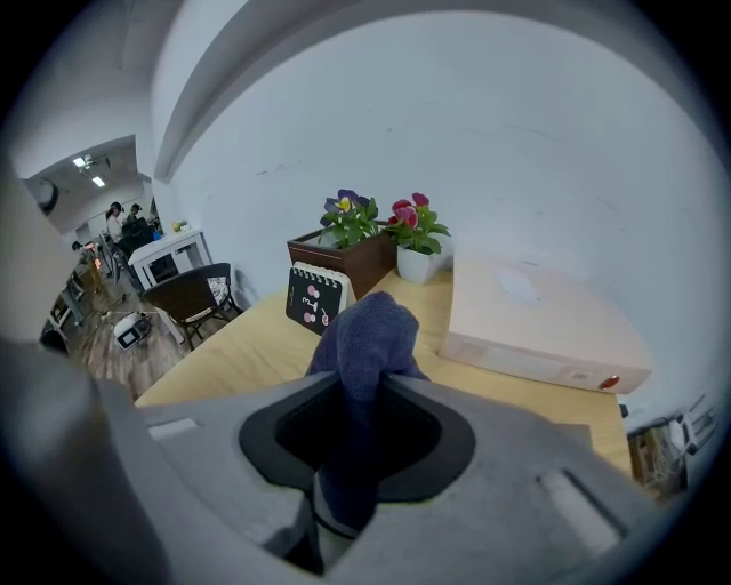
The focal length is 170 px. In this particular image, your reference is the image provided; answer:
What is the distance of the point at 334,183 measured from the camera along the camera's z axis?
0.383m

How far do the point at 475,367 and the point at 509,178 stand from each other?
0.315 metres

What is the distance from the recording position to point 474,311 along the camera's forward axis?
0.160m

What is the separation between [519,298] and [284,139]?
0.632 metres

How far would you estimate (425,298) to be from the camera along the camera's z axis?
0.926ft

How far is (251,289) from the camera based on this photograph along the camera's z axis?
0.915 meters

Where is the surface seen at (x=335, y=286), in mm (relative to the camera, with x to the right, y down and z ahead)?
(-33, -3, 206)

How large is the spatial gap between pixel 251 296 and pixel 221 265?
0.932 feet

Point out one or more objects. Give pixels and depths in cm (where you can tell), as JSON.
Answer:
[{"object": "dark blue cloth", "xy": [368, 326], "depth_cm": 9.6}, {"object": "pale box", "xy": [530, 315]}]

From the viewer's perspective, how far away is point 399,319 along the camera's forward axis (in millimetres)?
102

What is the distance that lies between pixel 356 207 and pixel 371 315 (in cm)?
20.0

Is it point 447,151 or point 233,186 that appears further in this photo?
point 233,186

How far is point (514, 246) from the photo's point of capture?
0.266 meters

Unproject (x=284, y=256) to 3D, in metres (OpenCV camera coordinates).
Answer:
(-0.292, -0.122, 0.610)

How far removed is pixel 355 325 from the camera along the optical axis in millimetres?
97

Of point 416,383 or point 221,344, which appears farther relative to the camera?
point 221,344

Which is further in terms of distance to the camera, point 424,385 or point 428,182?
point 428,182

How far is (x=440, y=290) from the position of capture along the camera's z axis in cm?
29.8
